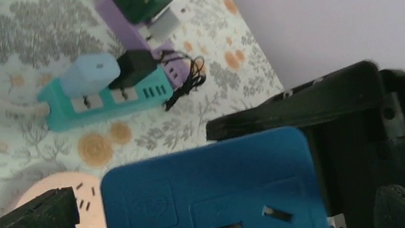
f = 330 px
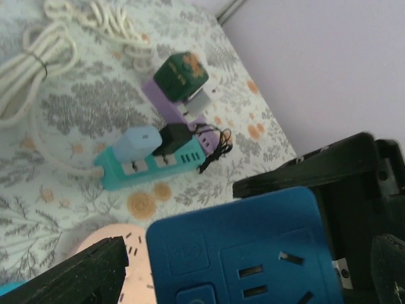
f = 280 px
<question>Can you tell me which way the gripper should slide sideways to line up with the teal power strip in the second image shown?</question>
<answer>left</answer>
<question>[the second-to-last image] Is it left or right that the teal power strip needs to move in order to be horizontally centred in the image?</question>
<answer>right</answer>
